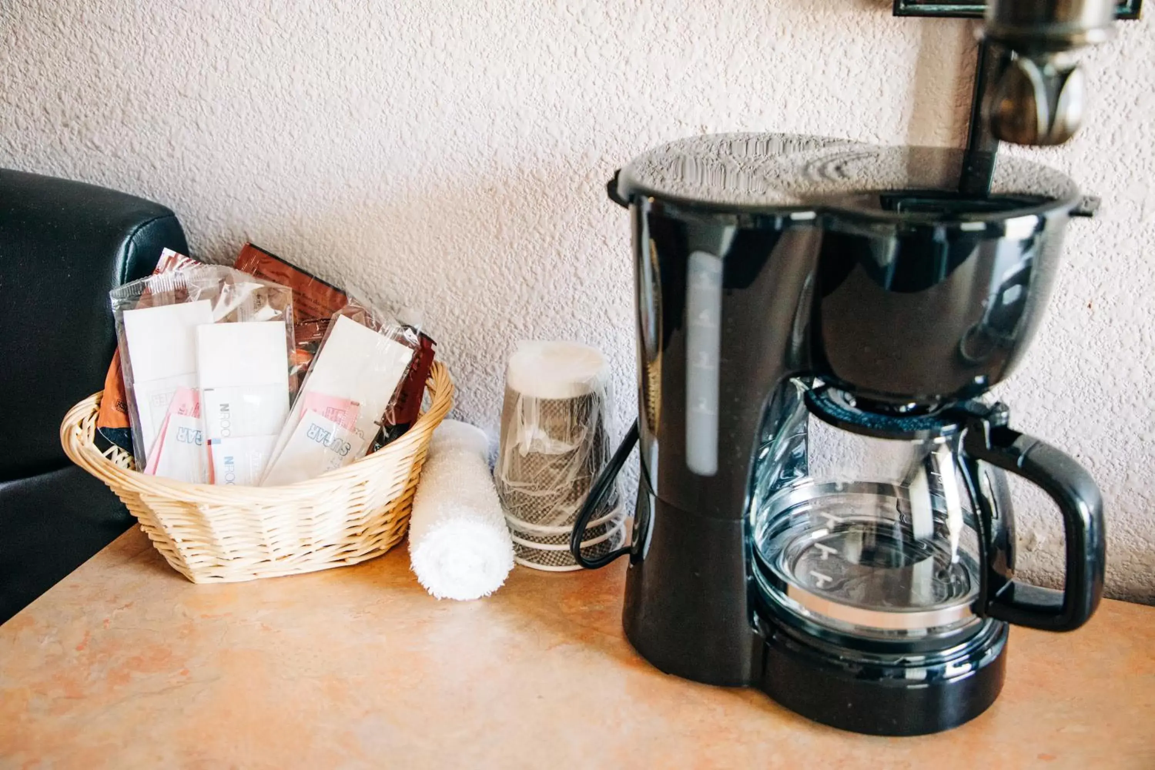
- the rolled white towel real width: 5 cm.
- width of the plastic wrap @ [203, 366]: 9 cm.
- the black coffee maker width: 21 cm.
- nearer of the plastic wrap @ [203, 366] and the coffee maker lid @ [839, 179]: The coffee maker lid.
